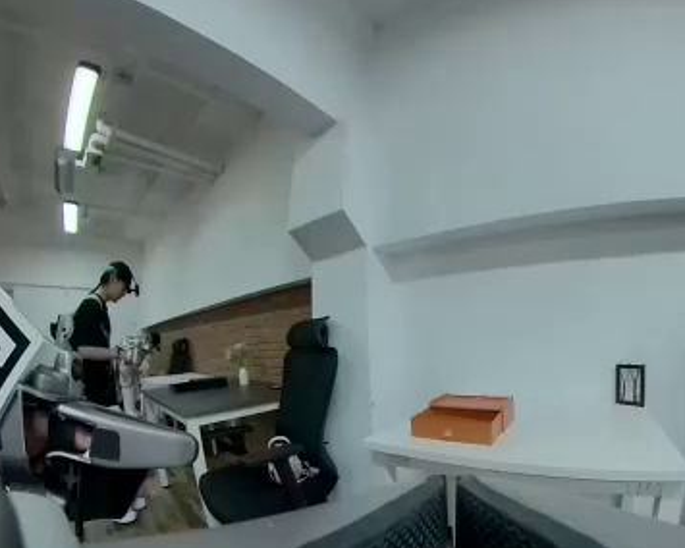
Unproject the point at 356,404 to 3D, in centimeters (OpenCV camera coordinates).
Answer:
(4.9, 76.5, 164.5)

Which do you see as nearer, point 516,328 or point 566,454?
point 566,454

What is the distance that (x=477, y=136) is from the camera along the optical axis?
1457 mm

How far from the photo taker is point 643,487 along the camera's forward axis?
316 millimetres

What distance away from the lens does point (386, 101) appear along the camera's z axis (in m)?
2.01

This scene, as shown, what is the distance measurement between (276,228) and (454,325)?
1918 millimetres

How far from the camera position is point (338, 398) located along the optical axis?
5.761 ft

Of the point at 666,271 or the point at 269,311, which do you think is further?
the point at 269,311

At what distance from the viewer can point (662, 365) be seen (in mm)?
726

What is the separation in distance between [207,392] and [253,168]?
95.68 inches

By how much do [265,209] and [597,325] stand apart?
9.768ft

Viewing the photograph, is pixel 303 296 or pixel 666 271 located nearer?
pixel 666 271

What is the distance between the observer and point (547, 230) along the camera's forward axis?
1.27 meters

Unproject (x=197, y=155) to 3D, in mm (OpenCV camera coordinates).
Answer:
(-2263, -1815, 4552)

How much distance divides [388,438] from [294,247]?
6.282 ft

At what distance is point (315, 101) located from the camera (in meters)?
1.78

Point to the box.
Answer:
(464, 415)

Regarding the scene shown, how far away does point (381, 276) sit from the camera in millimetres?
1800
